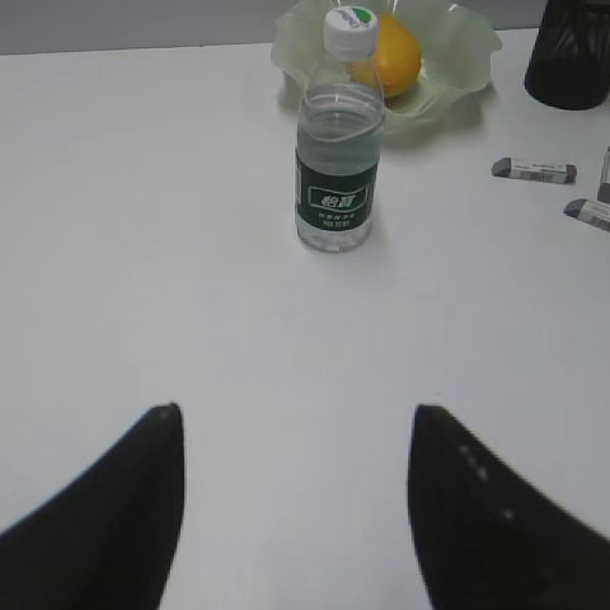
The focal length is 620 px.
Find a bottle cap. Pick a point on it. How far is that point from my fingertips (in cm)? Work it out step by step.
Where the fingertips would meet: pixel (294, 466), depth ≈ 12.0 cm
Bottle cap: pixel (350, 26), depth ≈ 36.3 cm
Forward = object depth − fingertip depth = 36.3 − 12.0 = 24.3 cm
Right of the fingertips ≈ 3.7 cm
Down from the fingertips ≈ -18.3 cm
Straight-line distance = √(forward² + right² + down²) = √(24.3² + 3.7² + (-18.3)²) = 30.6 cm
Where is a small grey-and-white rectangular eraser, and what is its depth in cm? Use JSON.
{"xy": [609, 191], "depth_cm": 51.2}
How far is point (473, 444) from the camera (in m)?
0.100
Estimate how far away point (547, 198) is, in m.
0.516
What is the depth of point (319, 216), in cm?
45.1
